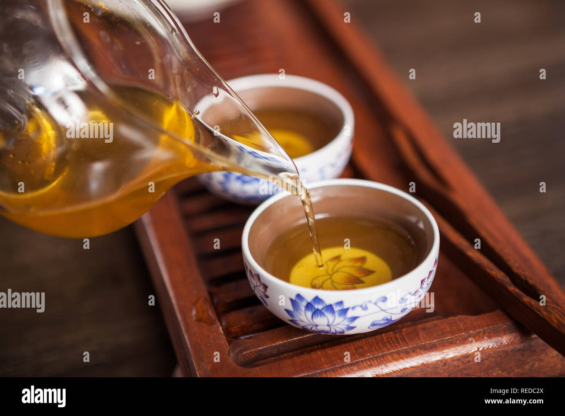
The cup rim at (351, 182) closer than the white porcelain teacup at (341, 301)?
Nope.
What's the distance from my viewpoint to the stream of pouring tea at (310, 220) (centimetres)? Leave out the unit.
30.4
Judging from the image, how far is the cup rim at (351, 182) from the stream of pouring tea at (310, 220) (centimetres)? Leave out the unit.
2.6
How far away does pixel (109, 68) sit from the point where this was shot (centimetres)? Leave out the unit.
33.9
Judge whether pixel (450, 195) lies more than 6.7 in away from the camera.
Yep.
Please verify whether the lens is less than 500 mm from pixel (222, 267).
Yep.
